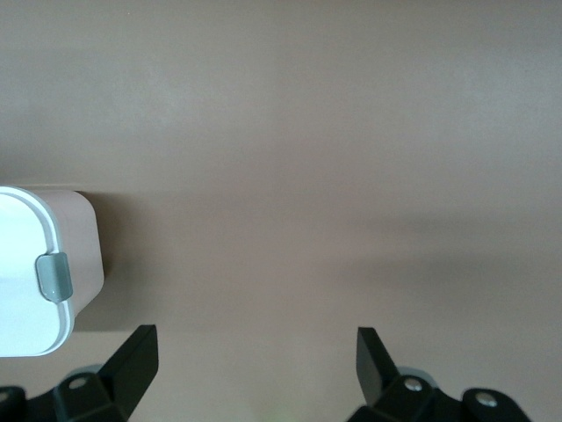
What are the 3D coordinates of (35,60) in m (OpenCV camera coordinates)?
(-0.391, -0.240, 0.531)

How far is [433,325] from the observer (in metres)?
0.603

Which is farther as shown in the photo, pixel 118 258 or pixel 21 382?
pixel 21 382

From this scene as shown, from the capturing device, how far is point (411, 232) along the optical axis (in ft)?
1.868

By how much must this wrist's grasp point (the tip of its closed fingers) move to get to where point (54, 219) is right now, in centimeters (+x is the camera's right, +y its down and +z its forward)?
(-29.1, -5.1, 28.0)

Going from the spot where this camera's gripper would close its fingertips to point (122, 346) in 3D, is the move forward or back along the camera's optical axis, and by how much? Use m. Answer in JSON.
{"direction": "back", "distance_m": 0.027}

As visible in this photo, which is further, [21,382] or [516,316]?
[21,382]

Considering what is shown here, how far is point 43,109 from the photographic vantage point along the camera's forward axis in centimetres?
54.7

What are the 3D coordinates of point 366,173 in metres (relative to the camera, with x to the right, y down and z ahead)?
(0.135, -0.063, 0.552)

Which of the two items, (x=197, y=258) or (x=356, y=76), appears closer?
(x=356, y=76)

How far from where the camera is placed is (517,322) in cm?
59.6

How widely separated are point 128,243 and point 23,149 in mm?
230

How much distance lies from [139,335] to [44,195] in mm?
435

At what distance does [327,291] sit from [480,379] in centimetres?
33.6

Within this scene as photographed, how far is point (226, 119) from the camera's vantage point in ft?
1.775

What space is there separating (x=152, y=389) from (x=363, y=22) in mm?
743

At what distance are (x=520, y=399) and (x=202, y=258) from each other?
64.1 centimetres

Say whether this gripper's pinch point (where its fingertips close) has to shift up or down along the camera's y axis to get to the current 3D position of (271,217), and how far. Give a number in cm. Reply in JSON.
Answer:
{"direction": "up", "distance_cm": 5.1}

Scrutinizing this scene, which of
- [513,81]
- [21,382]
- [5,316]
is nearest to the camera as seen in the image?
[5,316]

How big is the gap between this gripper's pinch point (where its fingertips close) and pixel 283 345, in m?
0.493

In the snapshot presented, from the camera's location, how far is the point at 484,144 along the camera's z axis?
1.760 ft

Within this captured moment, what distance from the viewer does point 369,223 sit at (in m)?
0.569

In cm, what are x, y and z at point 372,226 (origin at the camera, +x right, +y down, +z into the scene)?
(15.0, 2.3, 57.0)

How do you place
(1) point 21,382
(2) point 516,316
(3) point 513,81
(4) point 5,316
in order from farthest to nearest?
(1) point 21,382 → (2) point 516,316 → (3) point 513,81 → (4) point 5,316

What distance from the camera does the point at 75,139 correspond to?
55.5cm

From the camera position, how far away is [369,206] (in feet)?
1.846

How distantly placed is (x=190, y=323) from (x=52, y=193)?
313 mm
